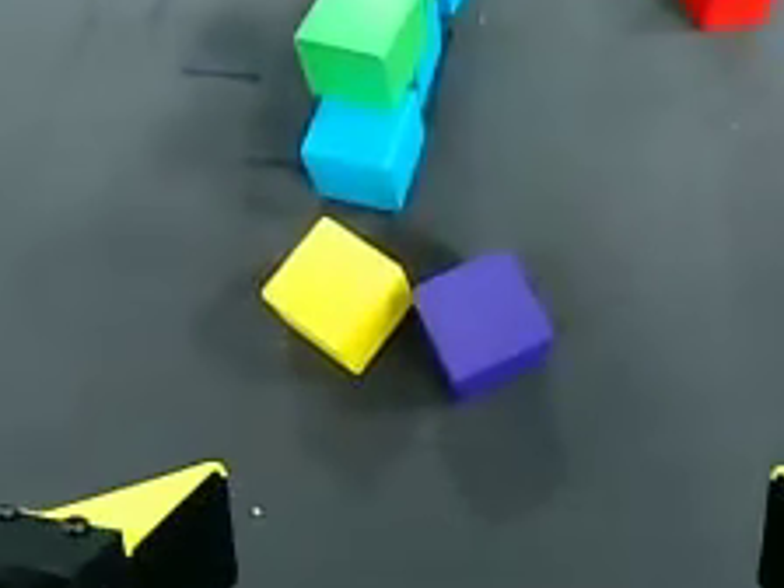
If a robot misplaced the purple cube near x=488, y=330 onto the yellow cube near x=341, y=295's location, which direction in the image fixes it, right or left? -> right
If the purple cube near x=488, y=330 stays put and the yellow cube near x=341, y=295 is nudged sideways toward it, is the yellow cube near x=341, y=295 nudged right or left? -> right
